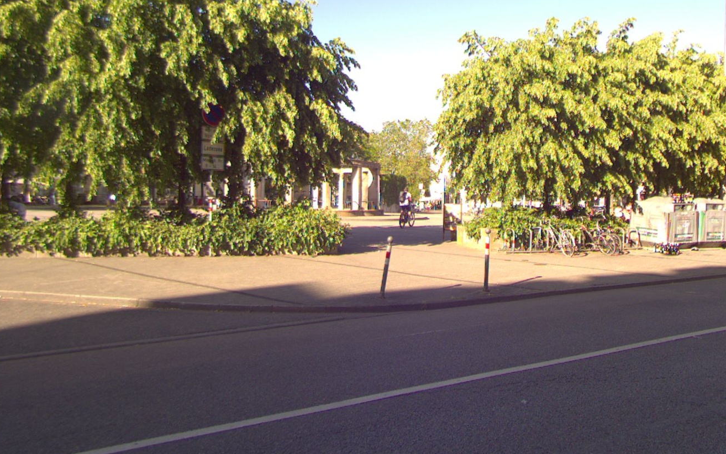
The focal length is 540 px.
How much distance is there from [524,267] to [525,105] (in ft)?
18.5

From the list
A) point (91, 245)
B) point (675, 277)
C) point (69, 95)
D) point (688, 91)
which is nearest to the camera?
point (675, 277)

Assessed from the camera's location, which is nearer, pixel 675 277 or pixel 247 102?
pixel 675 277

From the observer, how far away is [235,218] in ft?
46.2

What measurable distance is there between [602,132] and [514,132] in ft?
9.21

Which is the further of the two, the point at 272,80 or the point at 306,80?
the point at 306,80

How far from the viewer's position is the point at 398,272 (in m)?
11.2

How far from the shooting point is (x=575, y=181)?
1567 centimetres

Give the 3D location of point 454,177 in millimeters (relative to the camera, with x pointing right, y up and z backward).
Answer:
(2958, 1519, -17220)

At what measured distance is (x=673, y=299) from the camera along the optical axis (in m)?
8.14

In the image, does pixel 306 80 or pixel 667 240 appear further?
pixel 667 240

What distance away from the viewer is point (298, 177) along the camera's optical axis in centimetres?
1435

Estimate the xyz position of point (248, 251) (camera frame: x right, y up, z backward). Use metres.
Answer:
(-2.86, -0.58, -14.21)

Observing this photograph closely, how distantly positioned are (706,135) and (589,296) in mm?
11841

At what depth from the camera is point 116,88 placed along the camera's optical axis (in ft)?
39.1

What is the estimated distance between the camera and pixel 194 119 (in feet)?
52.3

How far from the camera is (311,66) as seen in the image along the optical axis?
13.8 m

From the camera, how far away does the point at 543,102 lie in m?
15.4

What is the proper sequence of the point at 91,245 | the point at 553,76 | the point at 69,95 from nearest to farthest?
1. the point at 69,95
2. the point at 91,245
3. the point at 553,76

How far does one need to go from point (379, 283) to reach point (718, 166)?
48.8 ft

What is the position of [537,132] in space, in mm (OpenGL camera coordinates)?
(5220, 2700, -15702)

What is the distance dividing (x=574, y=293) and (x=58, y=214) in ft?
40.2

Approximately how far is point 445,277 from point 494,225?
5652mm
